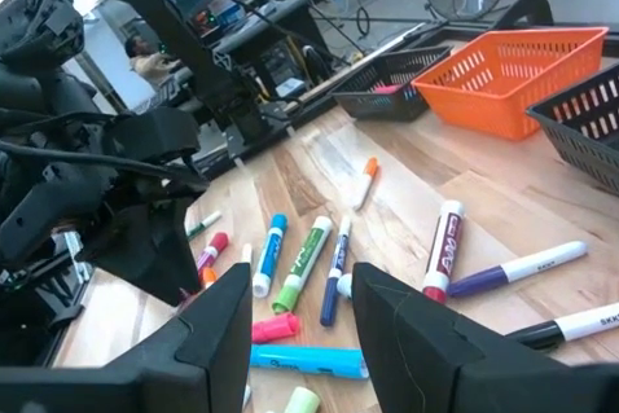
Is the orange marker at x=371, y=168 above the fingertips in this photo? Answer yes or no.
Yes.

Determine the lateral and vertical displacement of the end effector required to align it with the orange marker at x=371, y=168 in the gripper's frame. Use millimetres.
Right 113 millimetres; down 76 millimetres.

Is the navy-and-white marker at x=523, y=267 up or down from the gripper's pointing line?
Down.

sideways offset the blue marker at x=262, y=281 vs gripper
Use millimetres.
Left 11 millimetres.

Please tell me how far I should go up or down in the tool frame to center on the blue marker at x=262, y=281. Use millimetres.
Down 157 millimetres.

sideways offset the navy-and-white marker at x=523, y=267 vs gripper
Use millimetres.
Right 158 millimetres.

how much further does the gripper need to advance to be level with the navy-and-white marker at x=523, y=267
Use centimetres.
Around 14.2 centimetres.

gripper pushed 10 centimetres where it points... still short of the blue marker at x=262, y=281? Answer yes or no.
Yes.

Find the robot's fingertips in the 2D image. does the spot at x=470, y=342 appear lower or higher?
Lower.

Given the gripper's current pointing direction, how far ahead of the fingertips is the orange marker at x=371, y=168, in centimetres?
Around 36.7 centimetres.

